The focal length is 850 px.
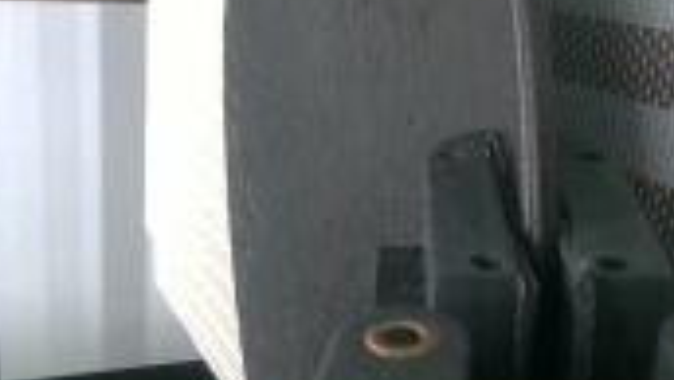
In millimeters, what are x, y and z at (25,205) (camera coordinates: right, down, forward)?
(-496, 23, 1421)

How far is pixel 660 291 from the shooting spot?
0.073 meters

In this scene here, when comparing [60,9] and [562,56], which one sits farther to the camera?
[60,9]

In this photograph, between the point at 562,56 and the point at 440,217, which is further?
the point at 562,56

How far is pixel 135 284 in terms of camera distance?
1.515m

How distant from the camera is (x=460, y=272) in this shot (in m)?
0.078

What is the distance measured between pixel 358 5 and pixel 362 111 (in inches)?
0.91

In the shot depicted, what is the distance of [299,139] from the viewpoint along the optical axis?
0.225 meters

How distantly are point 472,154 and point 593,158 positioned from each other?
2.4 centimetres

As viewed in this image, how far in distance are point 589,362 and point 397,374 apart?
0.063ft

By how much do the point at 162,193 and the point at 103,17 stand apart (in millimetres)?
1053

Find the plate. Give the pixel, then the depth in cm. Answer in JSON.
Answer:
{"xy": [378, 41], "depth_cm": 17.6}

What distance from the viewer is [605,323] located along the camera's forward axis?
2.90 inches

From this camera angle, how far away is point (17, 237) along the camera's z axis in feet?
4.679

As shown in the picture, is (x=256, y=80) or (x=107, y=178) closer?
(x=256, y=80)

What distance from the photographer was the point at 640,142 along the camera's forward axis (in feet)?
0.413

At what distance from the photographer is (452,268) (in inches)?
3.12

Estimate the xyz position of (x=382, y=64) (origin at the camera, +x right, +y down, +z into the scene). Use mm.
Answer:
(10, -26, 174)
